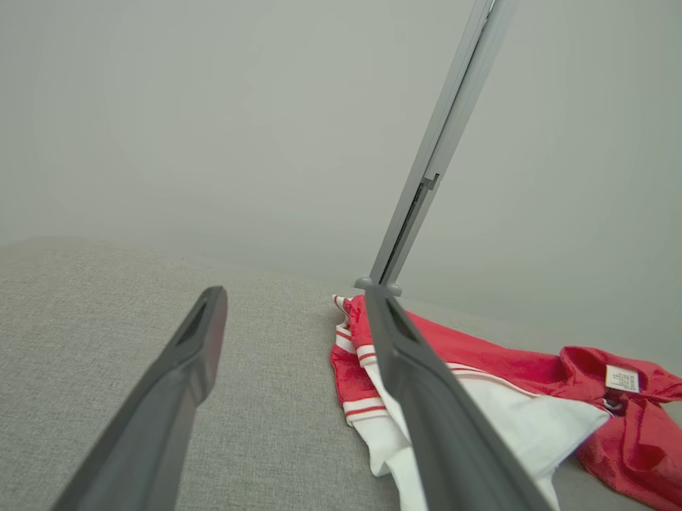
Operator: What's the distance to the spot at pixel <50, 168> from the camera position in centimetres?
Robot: It's roughly 62.8 centimeters from the lens.
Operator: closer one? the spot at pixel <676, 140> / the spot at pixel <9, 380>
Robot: Should be the spot at pixel <9, 380>.
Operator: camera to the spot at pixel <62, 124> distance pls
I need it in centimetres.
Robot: Looks like 60.1 centimeters.
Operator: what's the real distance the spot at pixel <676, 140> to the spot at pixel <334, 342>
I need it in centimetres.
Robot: They're about 89.1 centimeters apart.
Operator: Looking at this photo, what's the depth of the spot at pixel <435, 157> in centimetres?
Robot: About 73.2 centimeters.
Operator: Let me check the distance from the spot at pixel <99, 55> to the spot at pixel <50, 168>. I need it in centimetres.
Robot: Best guess: 24.2 centimeters.
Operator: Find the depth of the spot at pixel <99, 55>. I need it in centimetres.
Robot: Depth: 56.9 centimeters.
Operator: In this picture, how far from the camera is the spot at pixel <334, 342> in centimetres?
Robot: The camera is 33.1 centimeters from the spot at pixel <334, 342>.
